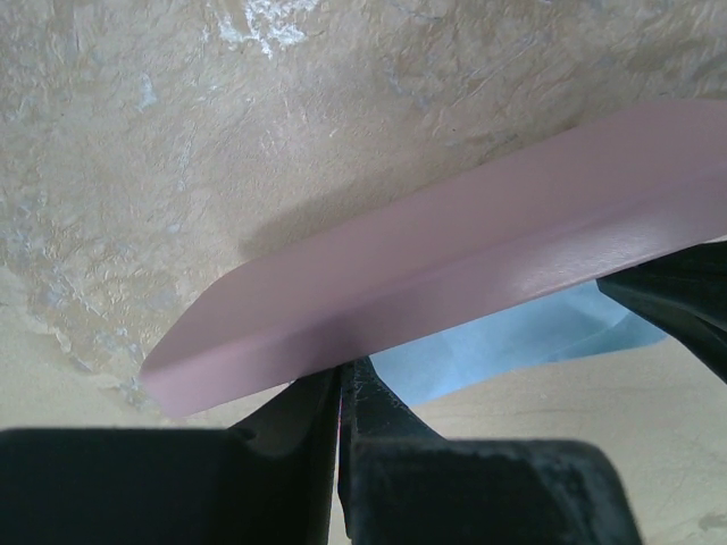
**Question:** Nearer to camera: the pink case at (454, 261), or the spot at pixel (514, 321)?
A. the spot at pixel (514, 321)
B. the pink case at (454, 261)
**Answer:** B.

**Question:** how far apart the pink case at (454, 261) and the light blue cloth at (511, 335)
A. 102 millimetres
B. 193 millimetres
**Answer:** A.

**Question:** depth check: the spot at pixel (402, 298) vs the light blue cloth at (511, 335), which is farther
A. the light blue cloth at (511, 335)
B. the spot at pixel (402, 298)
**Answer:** A.

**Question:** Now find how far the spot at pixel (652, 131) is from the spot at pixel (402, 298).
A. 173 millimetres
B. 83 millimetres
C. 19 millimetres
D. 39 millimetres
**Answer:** B.

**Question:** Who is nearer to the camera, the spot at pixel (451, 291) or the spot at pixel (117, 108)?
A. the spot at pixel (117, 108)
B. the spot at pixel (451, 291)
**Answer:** B.

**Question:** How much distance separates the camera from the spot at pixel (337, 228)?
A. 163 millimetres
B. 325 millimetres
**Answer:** A.

